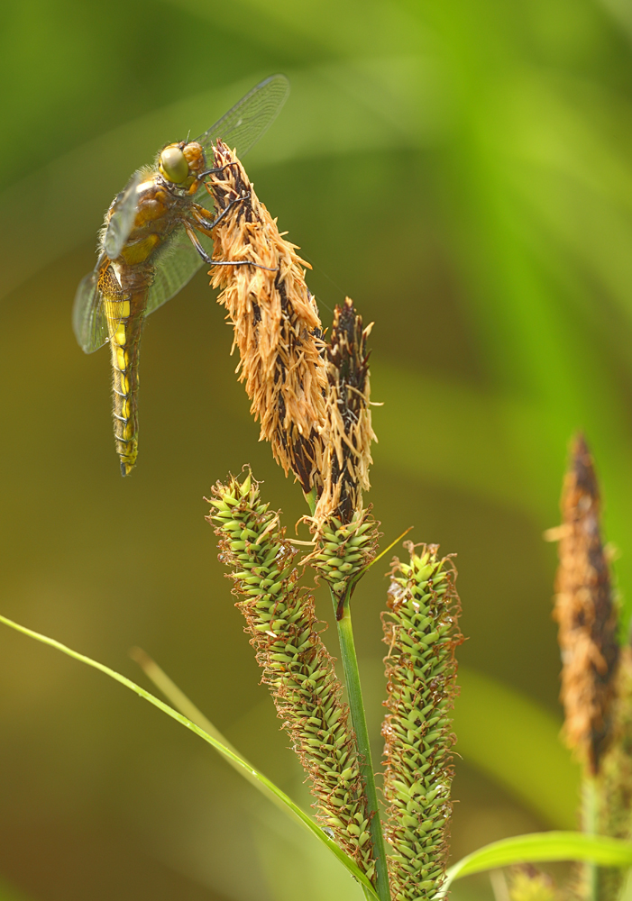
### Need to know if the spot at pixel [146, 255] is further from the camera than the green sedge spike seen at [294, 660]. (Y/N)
Y

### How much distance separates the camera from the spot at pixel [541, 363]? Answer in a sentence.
Its depth is about 6.4 in.

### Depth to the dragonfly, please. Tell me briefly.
5.8 in, roughly.

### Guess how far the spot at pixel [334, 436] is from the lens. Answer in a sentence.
I'd estimate 4.2 in.

